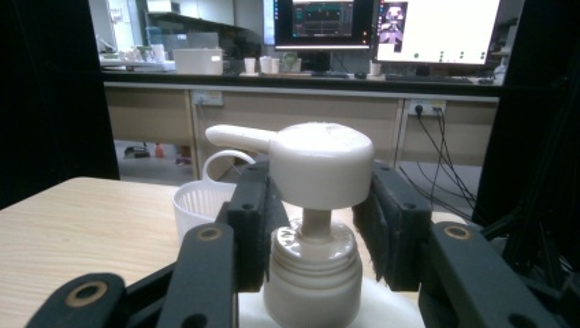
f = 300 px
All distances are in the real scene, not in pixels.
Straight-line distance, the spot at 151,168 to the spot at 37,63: 1.2 metres.
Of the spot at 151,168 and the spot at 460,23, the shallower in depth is the spot at 460,23.
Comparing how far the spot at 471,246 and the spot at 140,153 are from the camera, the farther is the spot at 140,153.
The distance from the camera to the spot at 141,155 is 2.6 metres.
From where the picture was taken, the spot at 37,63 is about 1.2 metres away.
